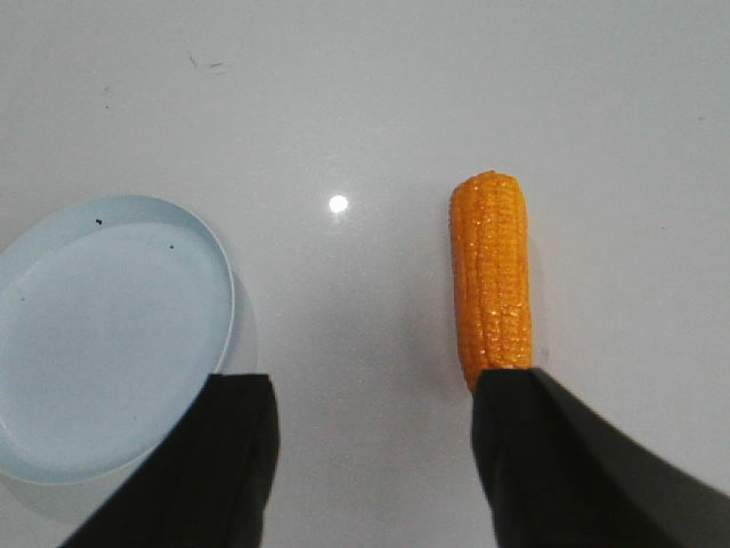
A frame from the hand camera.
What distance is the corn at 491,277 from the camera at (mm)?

298 millimetres

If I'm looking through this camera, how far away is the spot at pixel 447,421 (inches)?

12.3 inches

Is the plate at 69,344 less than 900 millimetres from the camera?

yep

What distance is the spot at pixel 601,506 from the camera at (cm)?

7.7 centimetres

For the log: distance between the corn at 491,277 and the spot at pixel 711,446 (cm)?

13.8 centimetres

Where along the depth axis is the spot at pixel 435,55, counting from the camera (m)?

0.424 metres

